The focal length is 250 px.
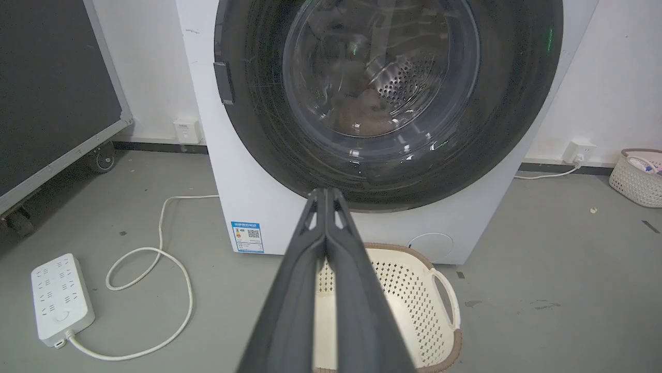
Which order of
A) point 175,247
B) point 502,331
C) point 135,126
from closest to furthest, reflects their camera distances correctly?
point 502,331 < point 175,247 < point 135,126

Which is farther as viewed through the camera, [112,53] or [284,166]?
[112,53]

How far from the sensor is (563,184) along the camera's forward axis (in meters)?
1.032

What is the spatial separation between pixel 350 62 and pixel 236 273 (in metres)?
0.565

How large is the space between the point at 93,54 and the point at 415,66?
1.091m

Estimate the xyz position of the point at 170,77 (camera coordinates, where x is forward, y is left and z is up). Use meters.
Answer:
(0.962, 0.616, 0.400)

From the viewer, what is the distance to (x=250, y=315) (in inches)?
22.13

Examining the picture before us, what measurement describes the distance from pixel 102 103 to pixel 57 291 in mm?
677

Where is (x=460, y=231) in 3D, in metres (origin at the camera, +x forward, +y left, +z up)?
(0.588, -0.306, -0.119)

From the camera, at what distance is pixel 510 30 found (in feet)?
1.073

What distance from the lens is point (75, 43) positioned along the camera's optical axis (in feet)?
2.517

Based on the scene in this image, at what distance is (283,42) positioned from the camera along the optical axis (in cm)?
38.5

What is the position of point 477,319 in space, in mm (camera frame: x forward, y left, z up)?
(577, -345, -324)

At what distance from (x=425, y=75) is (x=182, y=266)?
71.9 cm

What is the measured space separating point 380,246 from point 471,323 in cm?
28.6

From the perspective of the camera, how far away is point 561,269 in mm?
692

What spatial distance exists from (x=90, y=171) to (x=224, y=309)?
93.3 cm

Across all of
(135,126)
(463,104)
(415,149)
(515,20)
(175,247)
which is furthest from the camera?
(135,126)

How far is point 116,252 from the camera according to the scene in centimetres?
68.9

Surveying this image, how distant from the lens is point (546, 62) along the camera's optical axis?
329 mm

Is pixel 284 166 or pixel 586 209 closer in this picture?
pixel 284 166

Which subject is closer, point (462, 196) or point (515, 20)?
point (515, 20)

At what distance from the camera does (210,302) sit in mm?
584
